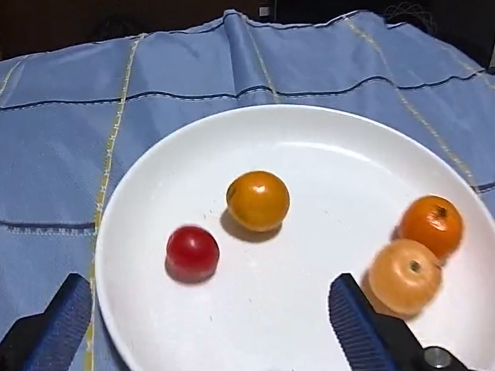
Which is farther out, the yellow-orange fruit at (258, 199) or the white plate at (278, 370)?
That's the yellow-orange fruit.
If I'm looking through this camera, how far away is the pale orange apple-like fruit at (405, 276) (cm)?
That's 18.5 cm.
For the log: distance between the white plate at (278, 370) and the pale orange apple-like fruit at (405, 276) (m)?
~0.085 m
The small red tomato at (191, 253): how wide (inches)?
Approximately 1.1 in.
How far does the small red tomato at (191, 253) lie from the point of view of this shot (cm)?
About 20.5 cm from the camera.
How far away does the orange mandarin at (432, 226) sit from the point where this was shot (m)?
The camera is 0.203 m from the orange mandarin at (432, 226).
